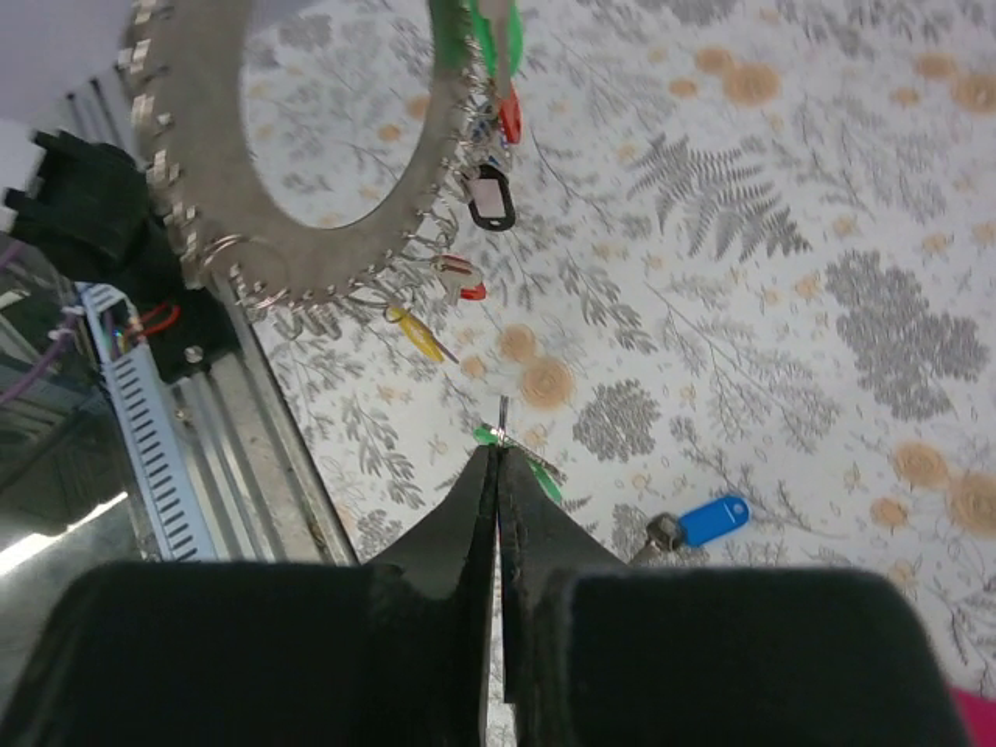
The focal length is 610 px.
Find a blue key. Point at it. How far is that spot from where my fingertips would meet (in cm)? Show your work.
Where the fingertips would meet: at (500, 456), depth ≈ 14.9 cm
Blue key: at (724, 514), depth ≈ 39.4 cm
Ahead = object depth − fingertip depth = 39.4 − 14.9 = 24.5 cm
Right of the fingertips ≈ 14.4 cm
Down from the fingertips ≈ 6.8 cm
Distance = √(ahead² + right² + down²) = √(24.5² + 14.4² + 6.8²) = 29.2 cm
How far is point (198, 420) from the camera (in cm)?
49.3
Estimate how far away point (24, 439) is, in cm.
51.6
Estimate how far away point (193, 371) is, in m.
0.506
